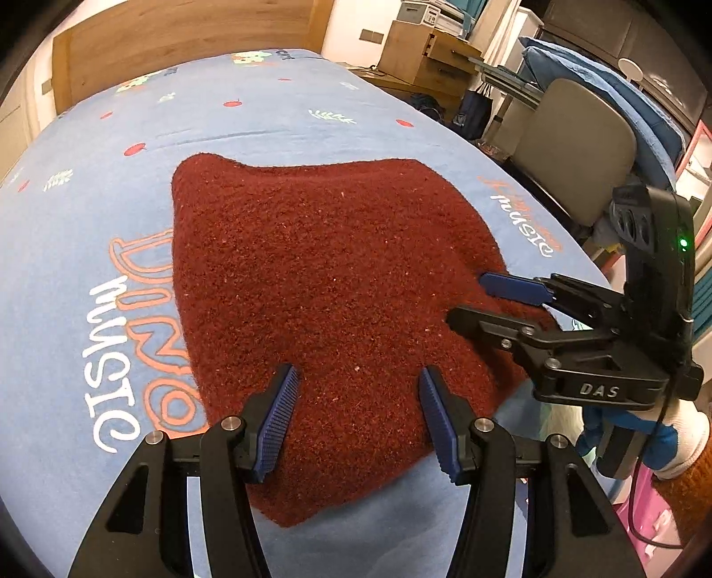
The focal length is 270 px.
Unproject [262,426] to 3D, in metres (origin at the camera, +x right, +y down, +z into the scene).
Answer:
(-0.032, 0.043, 0.081)

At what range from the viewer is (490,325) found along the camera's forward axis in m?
0.145

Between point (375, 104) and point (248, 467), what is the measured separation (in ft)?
2.489

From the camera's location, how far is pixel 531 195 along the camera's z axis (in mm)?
477

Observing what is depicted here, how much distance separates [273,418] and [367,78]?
5.418ft

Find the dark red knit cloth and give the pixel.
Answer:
(329, 311)

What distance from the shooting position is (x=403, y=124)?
51.7cm

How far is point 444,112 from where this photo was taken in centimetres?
144.5

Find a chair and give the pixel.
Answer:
(574,150)

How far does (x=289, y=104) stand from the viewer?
0.464 metres

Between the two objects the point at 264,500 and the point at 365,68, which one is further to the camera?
the point at 365,68

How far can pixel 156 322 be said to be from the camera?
164 mm

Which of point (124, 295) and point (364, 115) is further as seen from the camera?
point (364, 115)

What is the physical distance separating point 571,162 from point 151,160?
1089mm

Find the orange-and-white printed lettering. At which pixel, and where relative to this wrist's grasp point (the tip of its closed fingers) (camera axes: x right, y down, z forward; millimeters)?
(133, 337), offset (-165, -6, 20)

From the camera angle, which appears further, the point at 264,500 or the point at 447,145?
the point at 447,145

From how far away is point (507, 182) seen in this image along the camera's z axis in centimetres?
47.5

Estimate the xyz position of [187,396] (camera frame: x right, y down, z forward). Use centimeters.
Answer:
(-10.9, 6.2, 14.2)

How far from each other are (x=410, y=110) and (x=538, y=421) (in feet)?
2.499

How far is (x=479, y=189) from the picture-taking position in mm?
403
